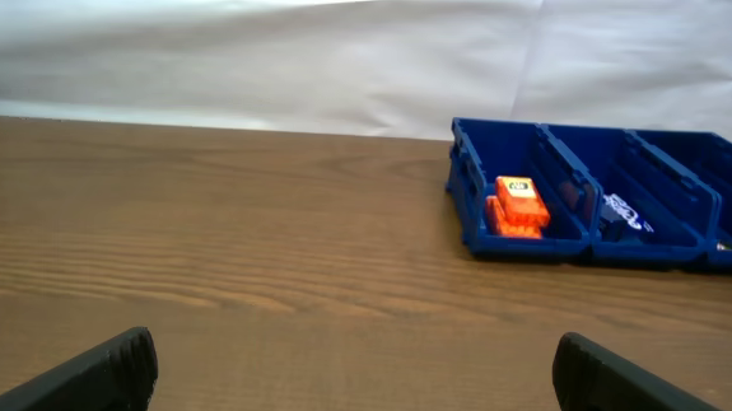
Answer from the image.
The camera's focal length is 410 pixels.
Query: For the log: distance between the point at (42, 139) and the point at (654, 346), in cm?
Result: I'd say 72.3 centimetres.
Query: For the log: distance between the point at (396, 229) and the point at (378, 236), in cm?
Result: I'd say 2.2 centimetres.
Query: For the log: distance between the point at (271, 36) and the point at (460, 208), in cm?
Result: I'd say 34.5 centimetres.
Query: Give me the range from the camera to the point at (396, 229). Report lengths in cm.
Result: 42.7 centimetres or so.
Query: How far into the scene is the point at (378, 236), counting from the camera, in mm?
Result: About 416 millimetres from the camera.
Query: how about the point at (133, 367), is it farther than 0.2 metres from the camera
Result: no
